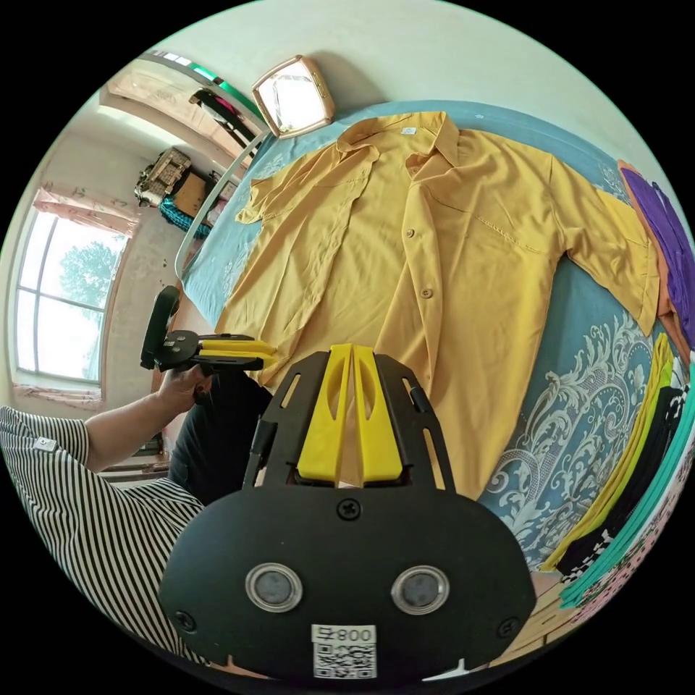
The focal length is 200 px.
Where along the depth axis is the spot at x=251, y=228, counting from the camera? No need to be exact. Approximately 57 centimetres.
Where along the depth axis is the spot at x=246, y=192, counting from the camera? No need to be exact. Approximately 68 centimetres.
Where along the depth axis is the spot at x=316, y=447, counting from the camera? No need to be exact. Approximately 7 centimetres.
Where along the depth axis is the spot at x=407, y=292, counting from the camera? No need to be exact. Approximately 29 centimetres.
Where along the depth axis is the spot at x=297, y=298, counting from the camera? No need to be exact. Approximately 40 centimetres.
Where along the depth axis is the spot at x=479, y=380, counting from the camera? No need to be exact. Approximately 23 centimetres.
